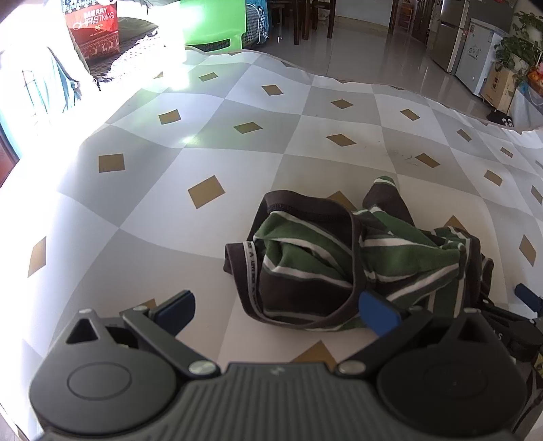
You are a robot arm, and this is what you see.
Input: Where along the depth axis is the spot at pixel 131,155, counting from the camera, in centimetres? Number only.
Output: 35.1
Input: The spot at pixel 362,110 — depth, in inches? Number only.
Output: 20.1
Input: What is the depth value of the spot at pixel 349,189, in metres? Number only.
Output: 0.319
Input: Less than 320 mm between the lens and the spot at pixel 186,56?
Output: nope
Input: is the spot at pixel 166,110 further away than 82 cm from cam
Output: nope
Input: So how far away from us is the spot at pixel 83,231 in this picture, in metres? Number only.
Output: 0.243
